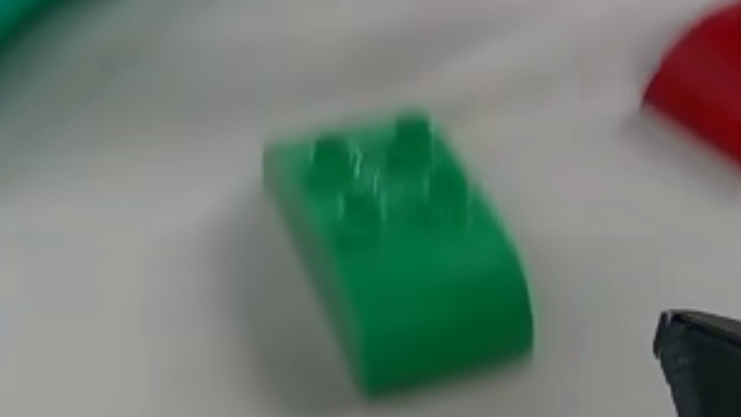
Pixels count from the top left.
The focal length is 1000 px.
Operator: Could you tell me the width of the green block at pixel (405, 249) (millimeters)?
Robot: 32mm
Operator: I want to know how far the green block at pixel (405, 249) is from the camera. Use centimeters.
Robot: 16.3cm
